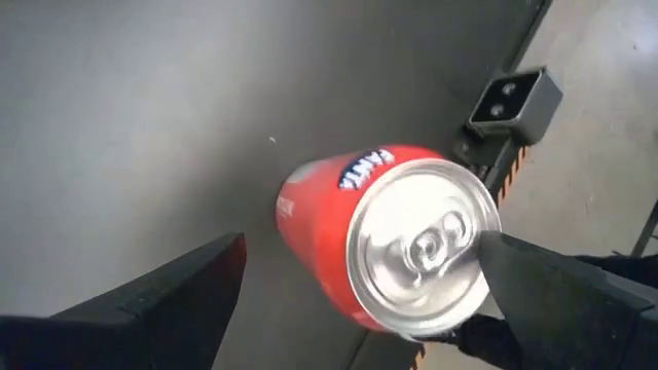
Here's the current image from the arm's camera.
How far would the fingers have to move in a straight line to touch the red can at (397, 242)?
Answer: 1.4 centimetres
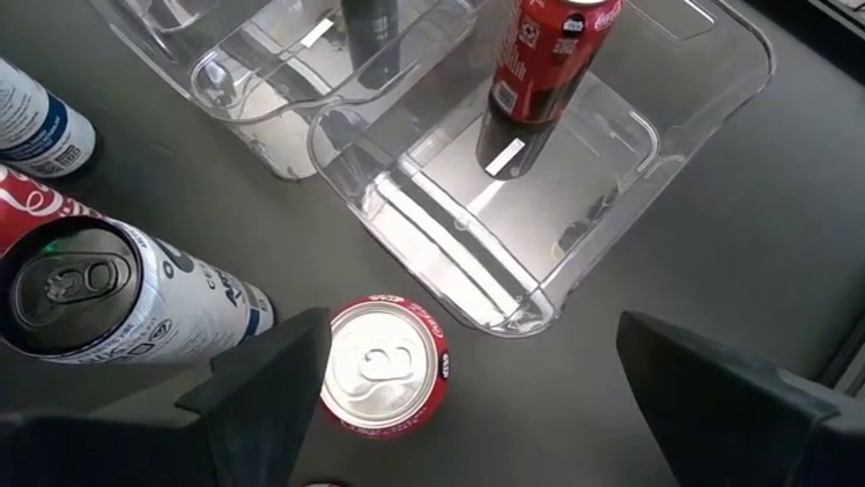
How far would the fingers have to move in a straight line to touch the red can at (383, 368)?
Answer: 9.6 centimetres
